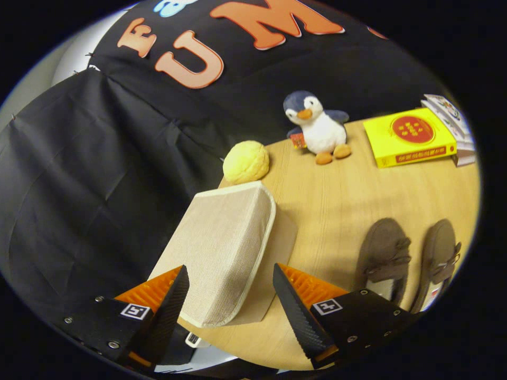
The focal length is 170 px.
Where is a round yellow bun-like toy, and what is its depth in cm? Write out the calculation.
Pixel: (246, 161)
Endpoints: (223, 164), (269, 159)
Span in the image = √((269 - 223)² + (164 - 159)²) = 46 px
True span ≈ 14.4 cm
Distance = focal length · true span / span in the image = 170 · 14.4 / 46 = 53.2 cm
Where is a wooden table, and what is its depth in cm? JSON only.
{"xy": [340, 200], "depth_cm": 32.5}
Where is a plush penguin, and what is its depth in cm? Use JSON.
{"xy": [317, 126], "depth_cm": 36.3}
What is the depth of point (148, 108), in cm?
80.6
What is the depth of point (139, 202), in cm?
77.6
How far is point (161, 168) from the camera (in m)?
0.92
